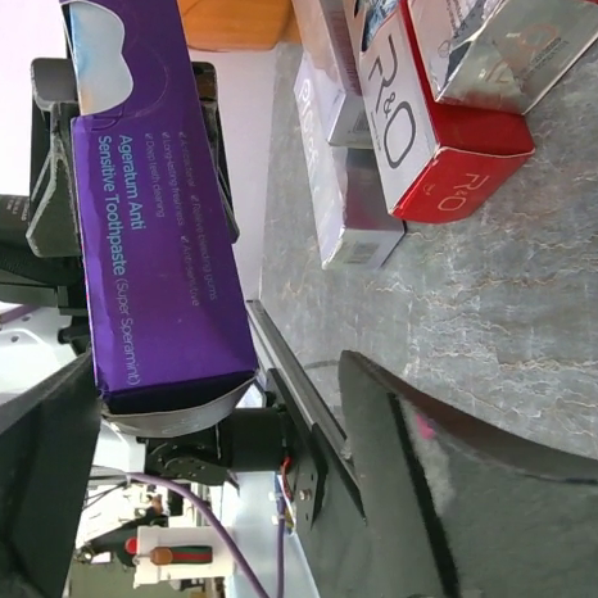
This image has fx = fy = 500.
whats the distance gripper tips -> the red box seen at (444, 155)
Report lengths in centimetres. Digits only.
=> 11.5
